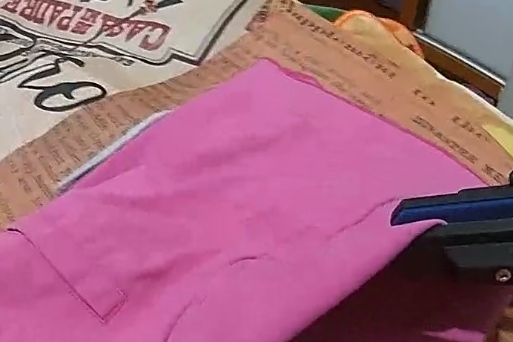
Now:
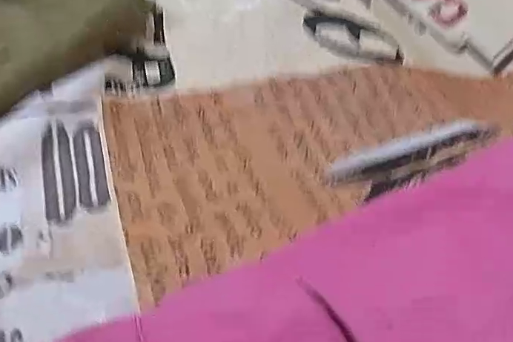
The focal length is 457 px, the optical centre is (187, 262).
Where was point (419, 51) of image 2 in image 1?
[126, 79]
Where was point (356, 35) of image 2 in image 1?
[71, 93]
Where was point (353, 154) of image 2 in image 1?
[72, 172]
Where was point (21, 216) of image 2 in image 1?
out of view
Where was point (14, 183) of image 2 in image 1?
out of view
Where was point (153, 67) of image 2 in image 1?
out of view
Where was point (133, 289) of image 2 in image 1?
out of view
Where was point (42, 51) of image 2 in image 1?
out of view
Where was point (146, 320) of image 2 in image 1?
out of view
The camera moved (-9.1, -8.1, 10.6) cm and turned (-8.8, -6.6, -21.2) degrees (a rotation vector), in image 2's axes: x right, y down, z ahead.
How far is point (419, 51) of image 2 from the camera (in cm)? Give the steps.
Match in image 1: (126, 79)
Lens distortion: too large to triangulate
Depth by eye ≈ 24.4 cm
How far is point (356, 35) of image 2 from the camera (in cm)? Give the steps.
Match in image 1: (71, 93)
Lens distortion: too large to triangulate
Depth by eye ≈ 23.6 cm
